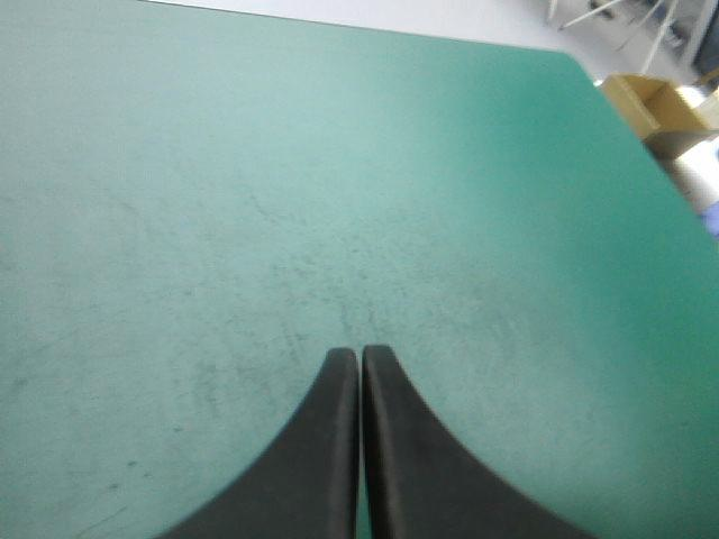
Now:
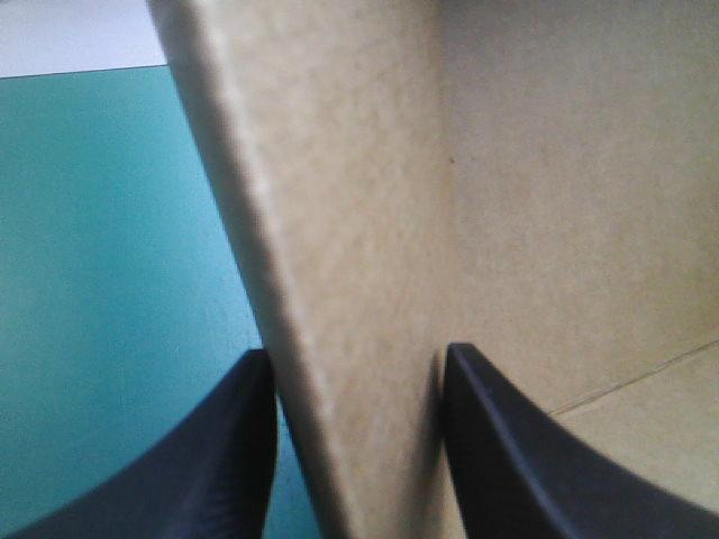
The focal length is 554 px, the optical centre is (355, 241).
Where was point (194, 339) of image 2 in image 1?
[154, 258]
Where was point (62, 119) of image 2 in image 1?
out of view
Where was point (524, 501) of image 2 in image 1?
on the gripper
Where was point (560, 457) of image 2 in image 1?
on the gripper
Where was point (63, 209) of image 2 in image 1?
out of view
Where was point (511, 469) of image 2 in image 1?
on the gripper
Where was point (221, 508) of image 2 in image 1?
on the gripper
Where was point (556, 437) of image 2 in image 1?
on the gripper
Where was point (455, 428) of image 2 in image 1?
on the gripper
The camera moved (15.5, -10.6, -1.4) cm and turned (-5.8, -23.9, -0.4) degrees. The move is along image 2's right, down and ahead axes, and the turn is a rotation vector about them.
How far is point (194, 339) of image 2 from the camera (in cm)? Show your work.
In image 1: (154, 258)
Lens distortion: small
With the camera's turn undone = (154, 258) rotated by (5.8, 23.9, 0.4) degrees = (393, 201)
Shift in x = 393 − 194 = 199 px
Pixels from centre = 393 − 355 = 38 px
Depth = (focal length × move right − pixels from centre × move ahead) ÷ shift = (554 × 15.5 − 38 × (-1.4)) ÷ 199 = (8587 − (-53.2)) ÷ 199 = 8640.2 ÷ 199 = 43.4 cm
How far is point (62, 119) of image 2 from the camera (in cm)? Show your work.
In image 1: out of view, so can't triangulate
Depth by eye ≈ 52.3 cm
